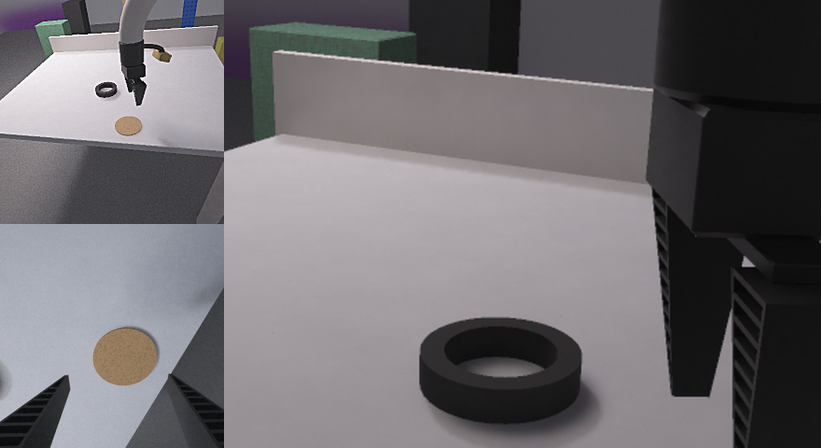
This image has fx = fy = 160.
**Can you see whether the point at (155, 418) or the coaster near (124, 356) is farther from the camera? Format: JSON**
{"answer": "point at (155, 418)"}

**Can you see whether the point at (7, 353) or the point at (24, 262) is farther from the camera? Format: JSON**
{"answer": "point at (7, 353)"}

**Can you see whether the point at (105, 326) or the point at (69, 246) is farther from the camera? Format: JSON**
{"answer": "point at (105, 326)"}

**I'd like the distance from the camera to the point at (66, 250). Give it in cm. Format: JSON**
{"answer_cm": 20.5}

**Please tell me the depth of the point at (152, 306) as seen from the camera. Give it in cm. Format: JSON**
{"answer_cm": 23.1}

